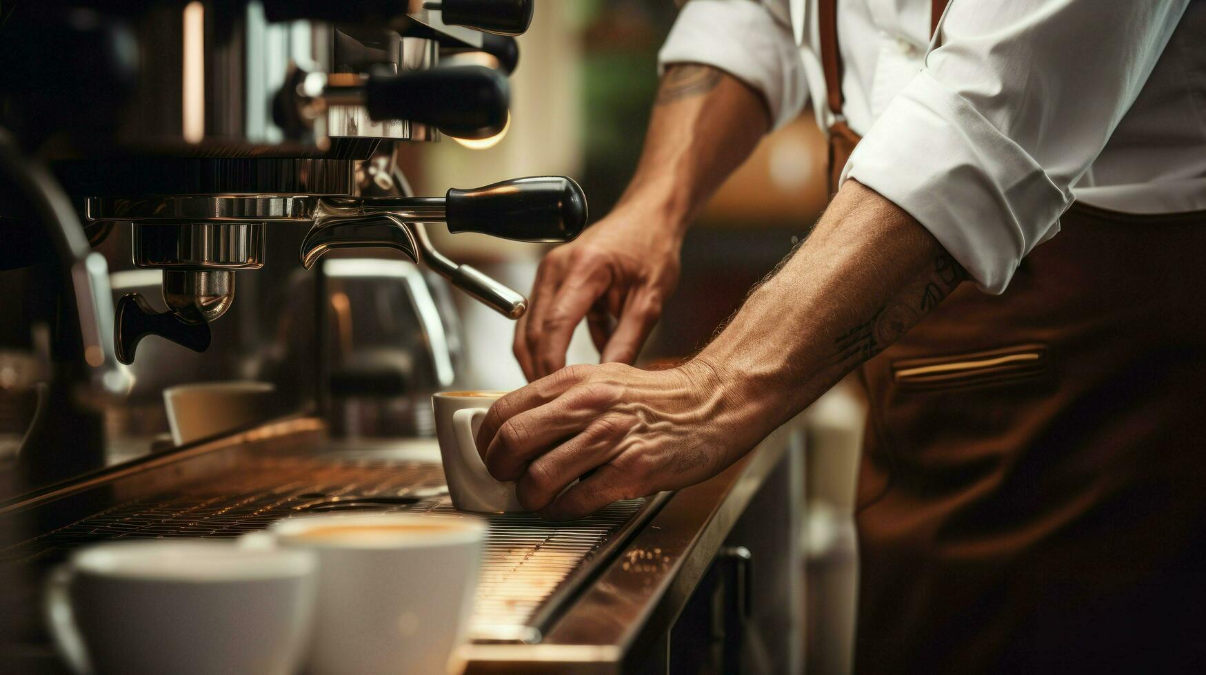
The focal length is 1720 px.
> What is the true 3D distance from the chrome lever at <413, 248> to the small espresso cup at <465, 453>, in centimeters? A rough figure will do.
13 cm
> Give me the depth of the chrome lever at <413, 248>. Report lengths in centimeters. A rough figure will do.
102 cm
